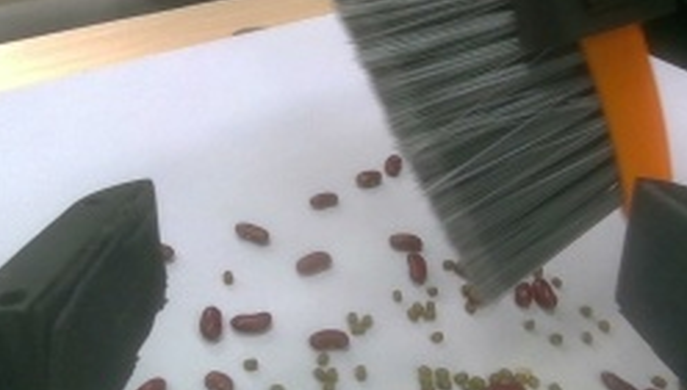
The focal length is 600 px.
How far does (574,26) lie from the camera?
0.160 m

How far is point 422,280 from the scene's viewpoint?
270mm

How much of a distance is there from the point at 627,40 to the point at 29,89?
0.322 m

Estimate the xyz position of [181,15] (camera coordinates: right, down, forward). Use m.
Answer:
(-0.137, -0.152, 0.498)

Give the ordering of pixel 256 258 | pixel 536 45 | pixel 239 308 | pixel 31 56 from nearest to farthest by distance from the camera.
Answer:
pixel 536 45 < pixel 239 308 < pixel 256 258 < pixel 31 56

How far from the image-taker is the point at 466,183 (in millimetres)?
179

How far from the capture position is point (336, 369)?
22.9 cm

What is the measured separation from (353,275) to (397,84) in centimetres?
12.0

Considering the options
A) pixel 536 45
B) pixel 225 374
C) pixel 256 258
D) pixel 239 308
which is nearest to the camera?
pixel 536 45

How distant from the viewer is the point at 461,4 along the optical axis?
169mm

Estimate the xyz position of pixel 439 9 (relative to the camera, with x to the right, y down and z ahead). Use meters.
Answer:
(0.027, -0.053, 0.169)

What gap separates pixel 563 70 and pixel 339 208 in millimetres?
152

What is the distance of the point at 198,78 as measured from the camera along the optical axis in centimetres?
38.3

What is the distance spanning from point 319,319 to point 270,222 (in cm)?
6.1

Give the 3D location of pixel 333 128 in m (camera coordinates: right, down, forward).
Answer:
(-0.006, -0.040, 0.359)

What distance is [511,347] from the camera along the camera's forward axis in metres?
0.250

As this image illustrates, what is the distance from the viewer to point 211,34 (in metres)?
0.478

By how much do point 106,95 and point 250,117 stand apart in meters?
0.087

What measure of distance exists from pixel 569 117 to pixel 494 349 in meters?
0.112

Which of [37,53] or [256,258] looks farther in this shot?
[37,53]

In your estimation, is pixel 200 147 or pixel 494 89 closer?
pixel 494 89

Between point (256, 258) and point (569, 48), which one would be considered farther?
point (256, 258)

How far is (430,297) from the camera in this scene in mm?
266
